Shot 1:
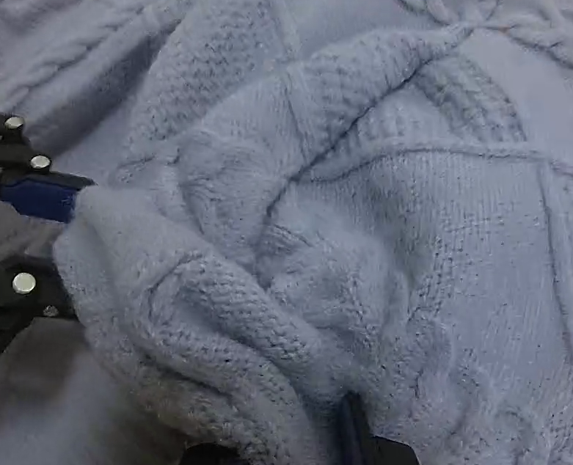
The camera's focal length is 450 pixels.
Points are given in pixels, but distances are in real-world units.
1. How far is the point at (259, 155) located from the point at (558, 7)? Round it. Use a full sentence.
Between the point at (259, 155) and the point at (558, 7), the distance is 16 cm.
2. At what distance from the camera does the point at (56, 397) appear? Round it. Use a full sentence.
Measured from the camera, the point at (56, 397) is 16 cm away.
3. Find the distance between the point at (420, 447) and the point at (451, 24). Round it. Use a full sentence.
The distance separating the point at (420, 447) and the point at (451, 24) is roughly 18 cm.
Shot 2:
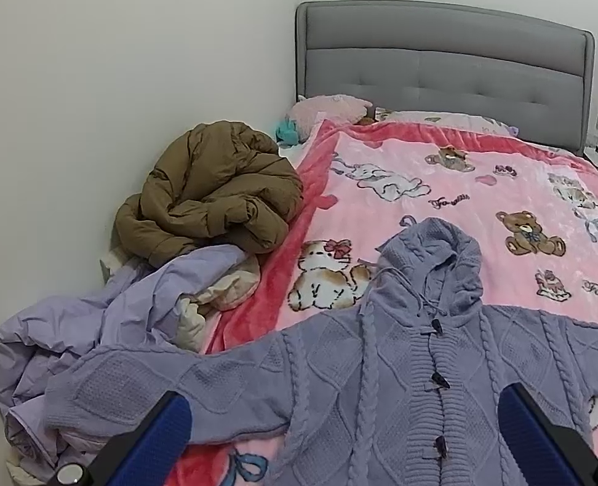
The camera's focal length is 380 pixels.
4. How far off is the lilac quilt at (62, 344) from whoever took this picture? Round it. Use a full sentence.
The range from the camera to the lilac quilt at (62, 344) is 50 cm.
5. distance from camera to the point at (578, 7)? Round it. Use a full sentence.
The point at (578, 7) is at a depth of 132 cm.
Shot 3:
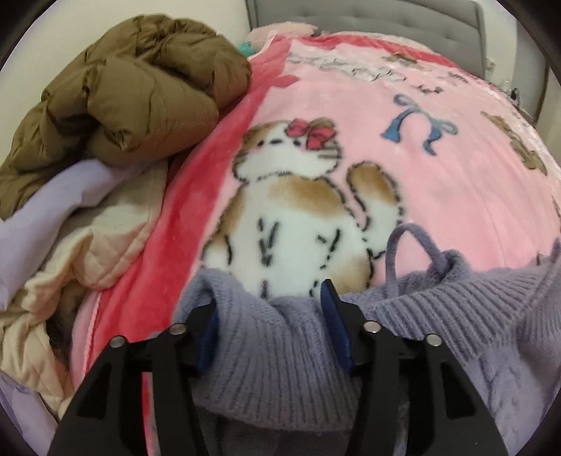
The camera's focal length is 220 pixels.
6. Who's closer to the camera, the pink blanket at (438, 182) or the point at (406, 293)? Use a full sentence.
Of the two, the pink blanket at (438, 182) and the point at (406, 293), the one nearest the camera is the point at (406, 293).
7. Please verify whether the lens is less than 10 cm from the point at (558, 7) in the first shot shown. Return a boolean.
False
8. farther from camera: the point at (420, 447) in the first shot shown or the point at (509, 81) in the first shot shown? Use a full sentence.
Between the point at (420, 447) in the first shot shown and the point at (509, 81) in the first shot shown, the greater distance from the camera belongs to the point at (509, 81) in the first shot shown.
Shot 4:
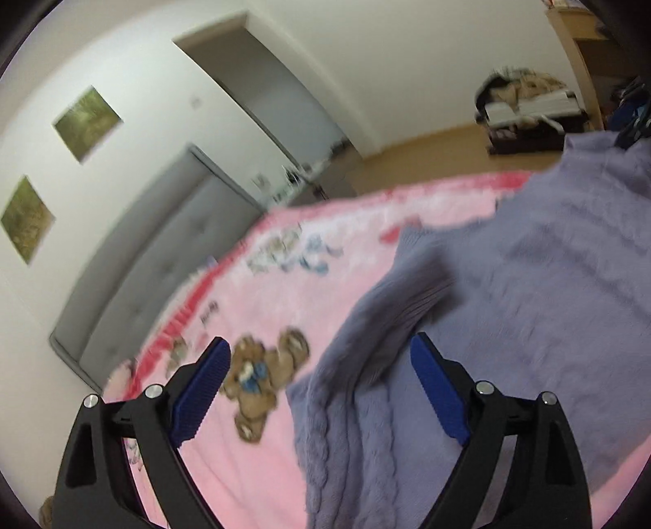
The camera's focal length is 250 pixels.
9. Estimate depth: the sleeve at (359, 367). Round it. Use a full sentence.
The sleeve at (359, 367) is at a depth of 19 cm.
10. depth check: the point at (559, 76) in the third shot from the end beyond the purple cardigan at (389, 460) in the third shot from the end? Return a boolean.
True
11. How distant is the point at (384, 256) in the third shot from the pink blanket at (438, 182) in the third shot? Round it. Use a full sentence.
Going straight from the pink blanket at (438, 182) in the third shot to the point at (384, 256) in the third shot covers 12 cm.
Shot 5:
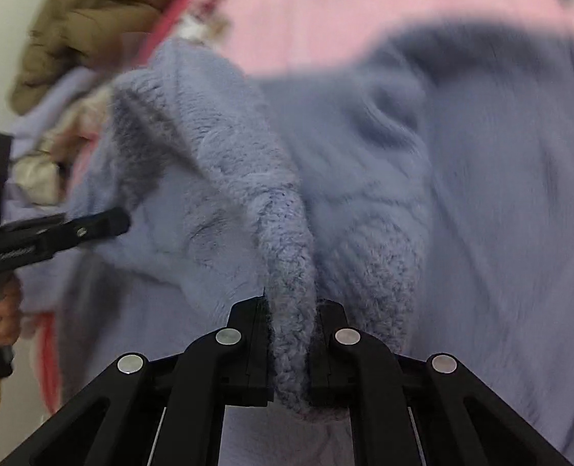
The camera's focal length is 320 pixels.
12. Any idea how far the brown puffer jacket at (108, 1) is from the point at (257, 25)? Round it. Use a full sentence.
Between the brown puffer jacket at (108, 1) and the point at (257, 25), the distance is 34 cm.
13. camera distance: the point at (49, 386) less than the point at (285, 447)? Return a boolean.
False
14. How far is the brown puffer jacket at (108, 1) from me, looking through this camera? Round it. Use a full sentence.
Looking through the camera, the brown puffer jacket at (108, 1) is about 38 cm away.
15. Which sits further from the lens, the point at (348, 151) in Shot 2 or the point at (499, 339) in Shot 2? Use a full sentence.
Of the point at (499, 339) in Shot 2 and the point at (348, 151) in Shot 2, the one with the larger depth is the point at (348, 151) in Shot 2.
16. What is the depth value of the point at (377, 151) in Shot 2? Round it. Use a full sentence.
In camera coordinates, the point at (377, 151) in Shot 2 has a depth of 143 cm.
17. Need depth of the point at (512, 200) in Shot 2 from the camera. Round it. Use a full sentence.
Relative to the camera, the point at (512, 200) in Shot 2 sits at a depth of 106 cm.
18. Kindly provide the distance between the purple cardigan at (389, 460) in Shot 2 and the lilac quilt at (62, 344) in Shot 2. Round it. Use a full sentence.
The distance separating the purple cardigan at (389, 460) in Shot 2 and the lilac quilt at (62, 344) in Shot 2 is roughly 53 cm.
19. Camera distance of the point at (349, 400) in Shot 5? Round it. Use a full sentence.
The range from the camera to the point at (349, 400) in Shot 5 is 7 cm.
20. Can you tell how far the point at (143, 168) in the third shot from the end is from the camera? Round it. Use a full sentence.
The range from the camera to the point at (143, 168) in the third shot from the end is 20 cm.
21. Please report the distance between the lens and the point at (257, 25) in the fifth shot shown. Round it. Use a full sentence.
Seen from the camera, the point at (257, 25) in the fifth shot shown lies at a depth of 30 cm.
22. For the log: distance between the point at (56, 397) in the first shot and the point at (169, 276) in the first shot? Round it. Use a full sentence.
The vector from the point at (56, 397) in the first shot to the point at (169, 276) in the first shot has a length of 11 cm.
